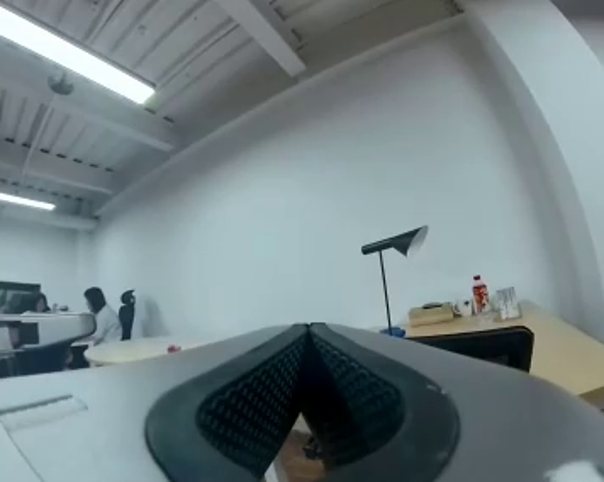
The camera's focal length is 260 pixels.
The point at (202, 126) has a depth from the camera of 250 cm.
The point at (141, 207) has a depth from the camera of 321 cm.
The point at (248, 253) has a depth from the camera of 217 cm.
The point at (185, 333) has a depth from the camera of 257 cm.
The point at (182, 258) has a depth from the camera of 263 cm.
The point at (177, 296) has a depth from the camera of 266 cm.
